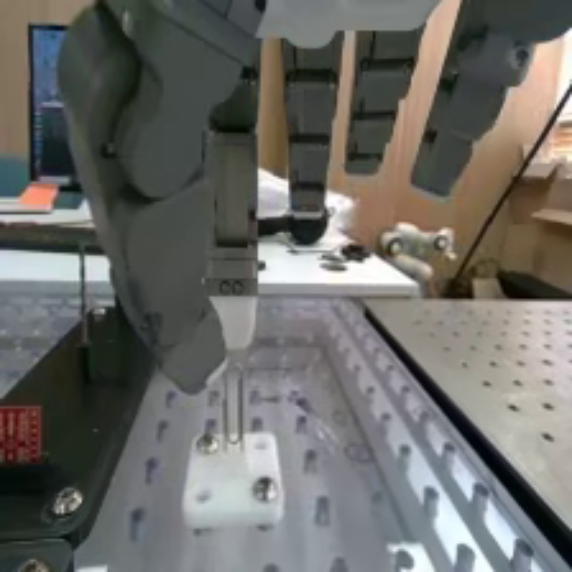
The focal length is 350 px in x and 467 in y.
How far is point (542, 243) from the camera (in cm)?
265.2
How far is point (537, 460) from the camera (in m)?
0.18
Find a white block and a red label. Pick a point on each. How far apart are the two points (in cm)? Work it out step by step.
White block: pixel (218, 486), depth ≈ 14.2 cm
Red label: pixel (21, 427), depth ≈ 13.8 cm
Offset in the image plane ≈ 8.0 cm
Depth offset = 14.2 − 13.8 = 0.4 cm
Straight-line distance = √(offset in the image plane² + depth offset²) = √(8.0² + 0.4²) = 8.0 cm
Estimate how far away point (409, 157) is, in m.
2.75
